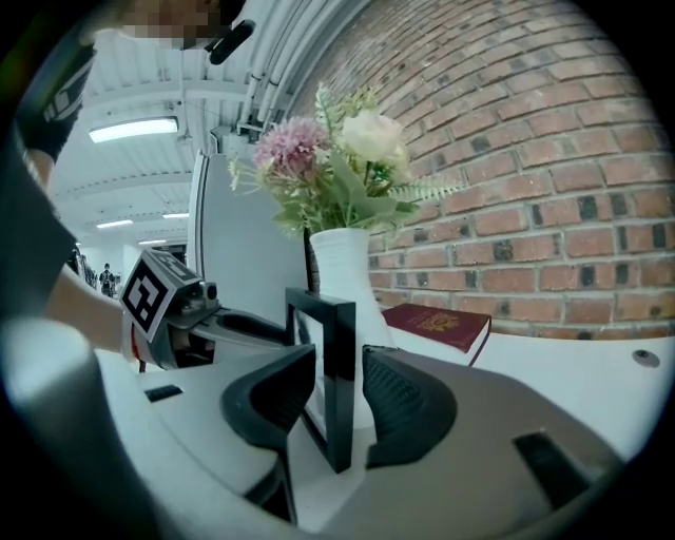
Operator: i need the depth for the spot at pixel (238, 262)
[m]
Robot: Roughly 0.646 meters
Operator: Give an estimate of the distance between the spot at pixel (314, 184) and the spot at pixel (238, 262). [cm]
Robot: Roughly 68.7 centimeters
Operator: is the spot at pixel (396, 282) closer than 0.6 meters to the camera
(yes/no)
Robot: Yes
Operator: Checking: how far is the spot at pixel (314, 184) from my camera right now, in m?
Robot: Roughly 0.107 meters
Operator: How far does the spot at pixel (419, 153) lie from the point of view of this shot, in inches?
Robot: Roughly 13.7 inches
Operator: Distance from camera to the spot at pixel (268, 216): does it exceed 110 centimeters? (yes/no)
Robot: No
